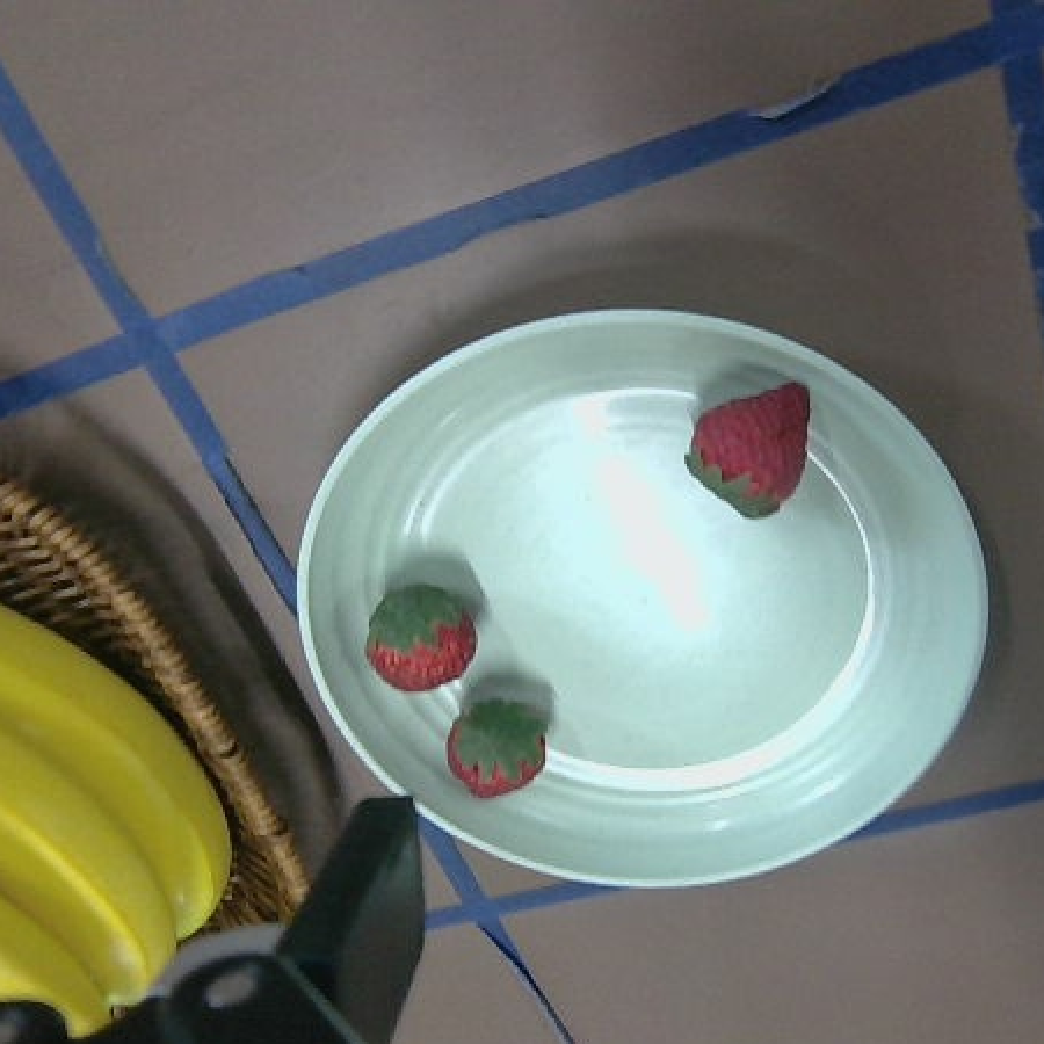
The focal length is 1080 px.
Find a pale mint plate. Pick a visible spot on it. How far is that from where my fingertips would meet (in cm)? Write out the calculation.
Where the fingertips would meet: at (742, 817), depth ≈ 15.9 cm
Pale mint plate: at (926, 629), depth ≈ 31.7 cm
Forward = object depth - fingertip depth = 31.7 - 15.9 = 15.8 cm
Right of the fingertips ≈ 6.5 cm
Down from the fingertips ≈ -1.6 cm
Straight-line distance = sqrt(forward^2 + right^2 + down^2) = sqrt(15.8^2 + 6.5^2 + (-1.6)^2) = 17.2 cm
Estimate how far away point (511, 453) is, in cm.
30.2
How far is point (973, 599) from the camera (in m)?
0.306
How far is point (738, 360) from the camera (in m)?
0.277
